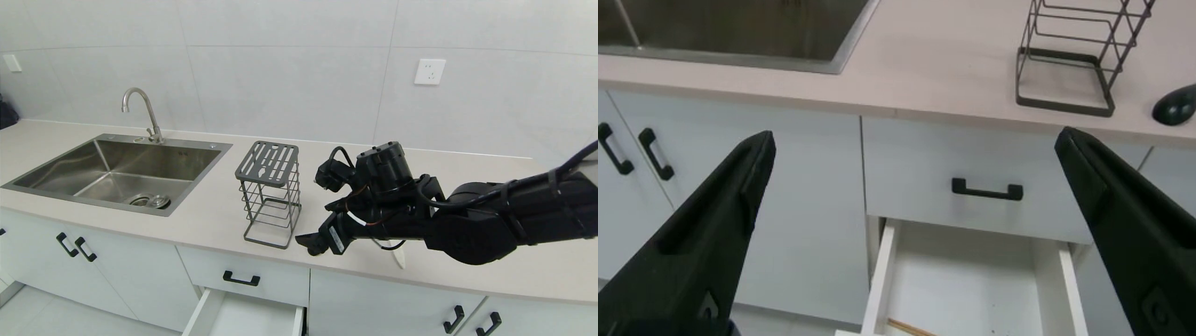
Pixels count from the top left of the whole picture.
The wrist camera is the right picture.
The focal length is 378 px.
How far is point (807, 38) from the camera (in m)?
0.91
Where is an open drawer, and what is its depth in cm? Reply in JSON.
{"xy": [979, 291], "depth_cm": 72.5}
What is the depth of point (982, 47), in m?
0.60
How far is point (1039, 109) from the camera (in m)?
0.47
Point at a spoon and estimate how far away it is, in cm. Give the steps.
Position in the image: (1185, 97)
Endpoints: (1181, 86), (1194, 113)
Apparent size = √((1194 - 1181)² + (113 - 86)²) = 30 px
True size ≈ 3.6 cm
Depth = focal length · true size / apparent size = 378 · 3.6 / 30 = 45.4 cm
